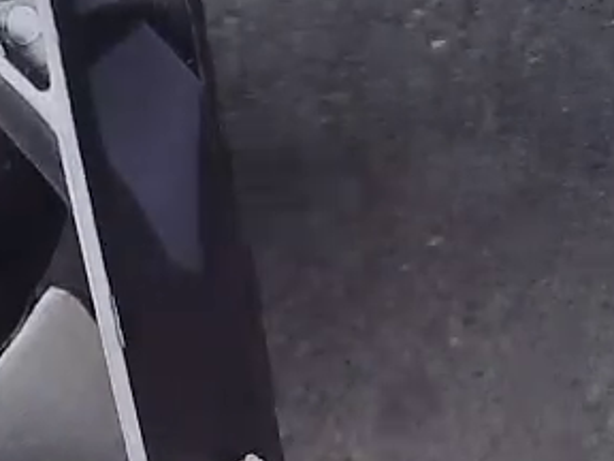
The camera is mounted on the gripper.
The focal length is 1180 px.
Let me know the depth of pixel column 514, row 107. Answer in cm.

15.2

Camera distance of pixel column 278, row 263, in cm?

16.4

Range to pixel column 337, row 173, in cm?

15.9

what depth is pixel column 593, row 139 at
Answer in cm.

15.2

